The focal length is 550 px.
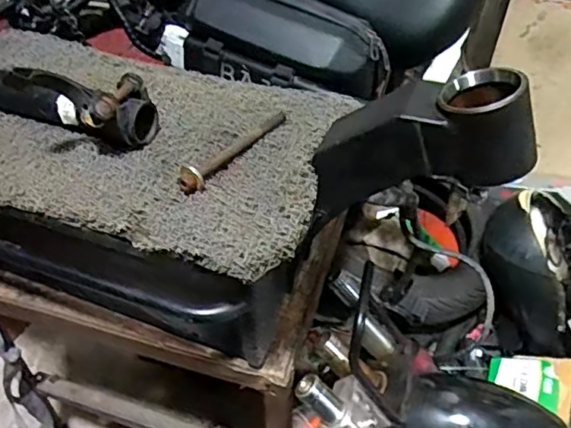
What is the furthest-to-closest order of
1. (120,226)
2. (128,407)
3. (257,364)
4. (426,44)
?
1. (426,44)
2. (128,407)
3. (257,364)
4. (120,226)

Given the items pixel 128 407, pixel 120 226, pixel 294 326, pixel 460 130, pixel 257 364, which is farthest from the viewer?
pixel 128 407

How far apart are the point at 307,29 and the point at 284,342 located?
0.407m

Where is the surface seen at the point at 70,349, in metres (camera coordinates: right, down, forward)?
(-0.358, 0.226, 0.904)

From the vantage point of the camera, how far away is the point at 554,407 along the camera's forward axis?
811mm

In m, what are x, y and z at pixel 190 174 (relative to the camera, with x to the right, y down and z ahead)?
(-0.070, -0.029, 0.409)

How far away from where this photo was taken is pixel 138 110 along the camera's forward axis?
43.6 centimetres

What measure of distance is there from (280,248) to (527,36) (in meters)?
0.761

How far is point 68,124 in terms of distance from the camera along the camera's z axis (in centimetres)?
46.7

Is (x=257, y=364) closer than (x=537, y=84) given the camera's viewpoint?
Yes

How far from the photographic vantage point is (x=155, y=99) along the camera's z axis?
500 millimetres

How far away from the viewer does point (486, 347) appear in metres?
0.923

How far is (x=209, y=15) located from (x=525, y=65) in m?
0.544

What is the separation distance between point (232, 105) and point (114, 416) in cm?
44.1

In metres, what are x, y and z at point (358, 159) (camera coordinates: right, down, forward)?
(0.048, -0.036, 0.372)

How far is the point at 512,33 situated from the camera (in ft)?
3.068

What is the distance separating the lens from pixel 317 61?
70.7 centimetres

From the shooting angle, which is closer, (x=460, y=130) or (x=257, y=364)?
(x=460, y=130)

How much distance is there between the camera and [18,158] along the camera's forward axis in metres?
0.449

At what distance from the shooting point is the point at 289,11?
0.730 metres

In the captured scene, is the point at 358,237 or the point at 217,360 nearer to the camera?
the point at 217,360

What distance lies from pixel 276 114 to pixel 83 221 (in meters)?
0.185
